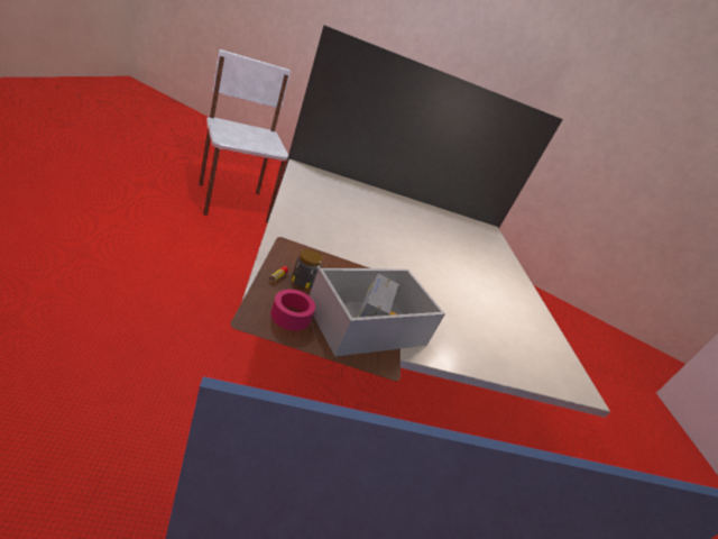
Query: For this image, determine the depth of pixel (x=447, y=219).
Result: 2.10 meters or so.
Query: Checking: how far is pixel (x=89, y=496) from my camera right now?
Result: It's roughly 1.24 meters from the lens.
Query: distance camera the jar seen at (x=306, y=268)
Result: 1.22 meters or so.
